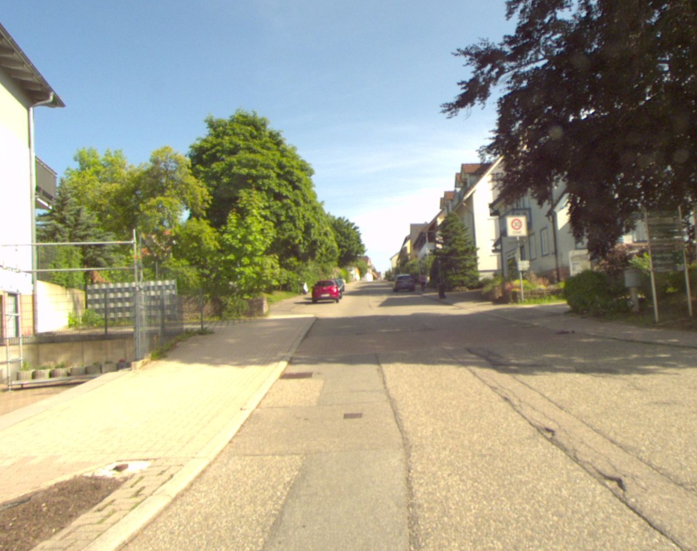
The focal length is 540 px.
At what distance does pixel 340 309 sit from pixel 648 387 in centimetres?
2160

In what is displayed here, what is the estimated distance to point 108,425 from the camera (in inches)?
264

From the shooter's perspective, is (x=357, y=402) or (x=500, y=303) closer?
(x=357, y=402)

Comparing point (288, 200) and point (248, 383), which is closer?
point (248, 383)

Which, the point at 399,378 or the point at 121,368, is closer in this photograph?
the point at 399,378

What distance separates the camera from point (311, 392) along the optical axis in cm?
797

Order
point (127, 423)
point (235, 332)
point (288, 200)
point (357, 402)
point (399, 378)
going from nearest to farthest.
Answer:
1. point (127, 423)
2. point (357, 402)
3. point (399, 378)
4. point (235, 332)
5. point (288, 200)

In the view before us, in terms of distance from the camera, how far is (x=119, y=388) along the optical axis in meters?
9.14

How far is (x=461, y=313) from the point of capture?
21.3 m

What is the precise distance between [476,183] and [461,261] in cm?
643

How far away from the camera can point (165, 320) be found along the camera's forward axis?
1305 centimetres

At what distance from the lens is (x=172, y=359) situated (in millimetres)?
12057

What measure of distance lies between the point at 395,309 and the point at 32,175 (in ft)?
49.8

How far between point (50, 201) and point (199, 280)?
7.73m

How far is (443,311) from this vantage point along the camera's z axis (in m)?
22.7

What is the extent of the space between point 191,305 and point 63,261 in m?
4.77

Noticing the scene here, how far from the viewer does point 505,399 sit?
6800 millimetres

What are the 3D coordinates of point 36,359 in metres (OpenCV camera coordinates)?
(-7.71, 2.13, 14.56)

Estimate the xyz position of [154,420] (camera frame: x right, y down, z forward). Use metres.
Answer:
(-2.29, 1.76, 6.80)

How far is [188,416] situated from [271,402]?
110 cm

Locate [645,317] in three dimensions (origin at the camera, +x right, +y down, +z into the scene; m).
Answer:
(7.82, 1.10, 13.12)

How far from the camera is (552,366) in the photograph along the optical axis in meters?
8.78

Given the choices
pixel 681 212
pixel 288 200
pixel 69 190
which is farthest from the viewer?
pixel 288 200
